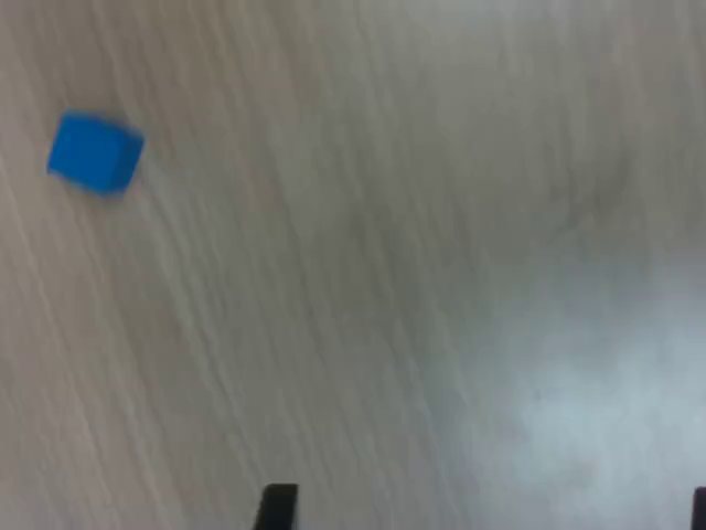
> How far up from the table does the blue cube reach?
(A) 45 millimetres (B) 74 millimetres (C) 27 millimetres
C
